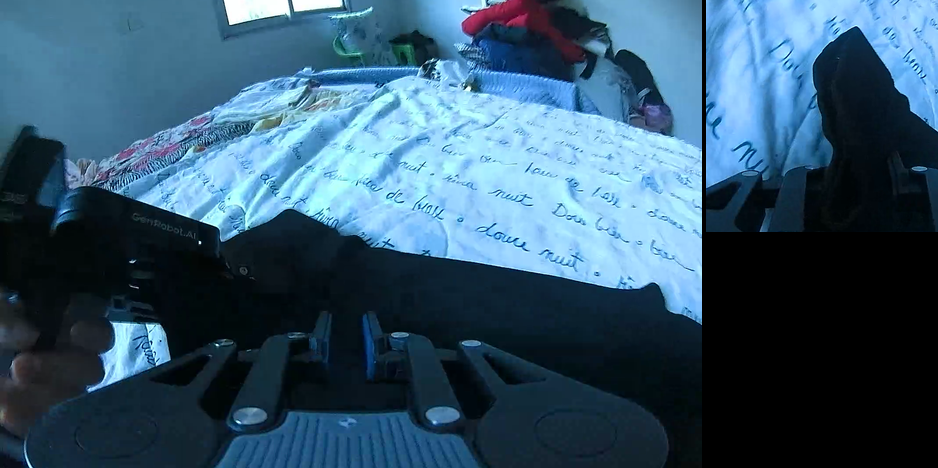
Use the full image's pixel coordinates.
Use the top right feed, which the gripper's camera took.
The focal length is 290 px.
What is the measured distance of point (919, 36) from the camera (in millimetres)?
327

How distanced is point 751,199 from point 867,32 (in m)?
0.208

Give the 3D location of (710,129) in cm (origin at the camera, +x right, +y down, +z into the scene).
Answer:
(-5.7, 0.8, 14.0)

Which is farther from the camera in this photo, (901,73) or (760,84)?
(901,73)

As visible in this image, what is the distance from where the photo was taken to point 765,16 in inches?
7.57

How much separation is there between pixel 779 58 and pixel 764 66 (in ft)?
0.048

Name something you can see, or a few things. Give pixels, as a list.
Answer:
- pants (862, 92)

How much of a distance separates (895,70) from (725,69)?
16.3 cm

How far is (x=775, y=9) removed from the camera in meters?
0.202

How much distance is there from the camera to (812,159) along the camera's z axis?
0.171m

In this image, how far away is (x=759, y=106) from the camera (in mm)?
163

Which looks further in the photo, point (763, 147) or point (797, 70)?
point (797, 70)

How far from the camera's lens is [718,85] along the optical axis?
15.1cm

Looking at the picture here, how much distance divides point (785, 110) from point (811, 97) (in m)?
0.025

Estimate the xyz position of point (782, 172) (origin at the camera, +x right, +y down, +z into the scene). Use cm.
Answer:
(-2.2, 3.1, 15.5)

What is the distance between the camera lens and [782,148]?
6.39 inches

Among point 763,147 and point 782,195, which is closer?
point 782,195

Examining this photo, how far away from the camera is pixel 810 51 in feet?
0.677
